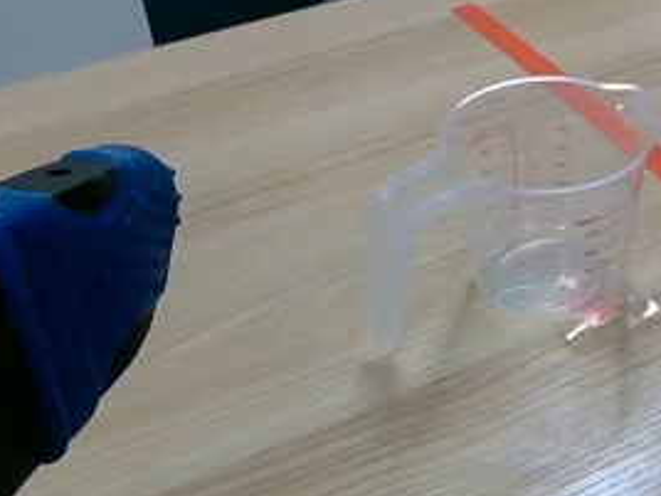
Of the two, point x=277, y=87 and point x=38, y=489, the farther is point x=277, y=87.
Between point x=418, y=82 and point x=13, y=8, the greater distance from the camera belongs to point x=13, y=8.
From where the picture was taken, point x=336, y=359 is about 443 millimetres away.
